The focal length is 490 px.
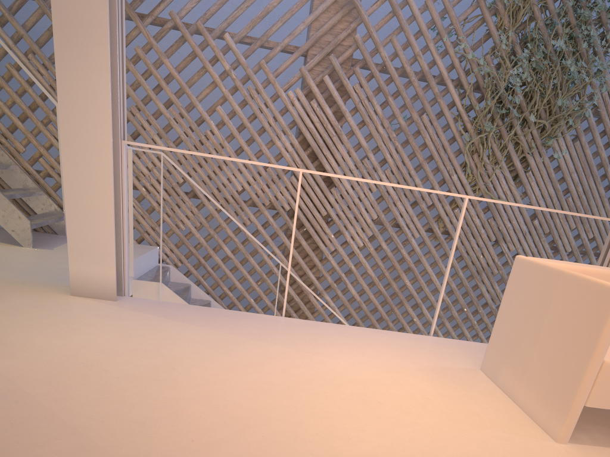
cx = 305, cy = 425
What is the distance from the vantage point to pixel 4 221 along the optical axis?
2.22 m

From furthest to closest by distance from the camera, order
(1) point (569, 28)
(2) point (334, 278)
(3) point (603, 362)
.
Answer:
1. (2) point (334, 278)
2. (1) point (569, 28)
3. (3) point (603, 362)

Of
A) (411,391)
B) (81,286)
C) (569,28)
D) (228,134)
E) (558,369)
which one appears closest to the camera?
(558,369)

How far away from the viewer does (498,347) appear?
4.71ft

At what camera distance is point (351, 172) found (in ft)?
9.50

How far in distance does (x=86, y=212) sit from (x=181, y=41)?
5.31ft

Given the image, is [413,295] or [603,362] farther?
[413,295]

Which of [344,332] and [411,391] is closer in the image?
[411,391]

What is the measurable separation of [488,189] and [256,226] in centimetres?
144

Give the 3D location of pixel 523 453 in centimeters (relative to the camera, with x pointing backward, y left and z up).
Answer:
(-104, -46, -6)

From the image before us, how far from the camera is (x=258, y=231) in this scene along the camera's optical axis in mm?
2968

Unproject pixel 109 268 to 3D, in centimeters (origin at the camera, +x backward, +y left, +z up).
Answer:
(-161, 64, 52)

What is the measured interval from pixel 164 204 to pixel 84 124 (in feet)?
4.59

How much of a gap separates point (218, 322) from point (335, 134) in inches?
70.2

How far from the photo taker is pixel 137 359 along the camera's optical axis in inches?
47.6

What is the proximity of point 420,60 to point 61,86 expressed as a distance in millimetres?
2075

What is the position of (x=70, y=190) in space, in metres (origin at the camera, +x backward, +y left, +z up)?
(-1.51, 0.72, 0.72)

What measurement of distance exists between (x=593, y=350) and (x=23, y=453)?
1.09 metres

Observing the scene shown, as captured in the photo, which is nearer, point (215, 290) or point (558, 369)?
point (558, 369)

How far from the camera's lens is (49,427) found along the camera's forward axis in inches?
33.8

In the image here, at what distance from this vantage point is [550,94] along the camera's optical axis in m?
2.78

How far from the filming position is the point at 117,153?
154cm

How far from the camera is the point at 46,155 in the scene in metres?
2.59
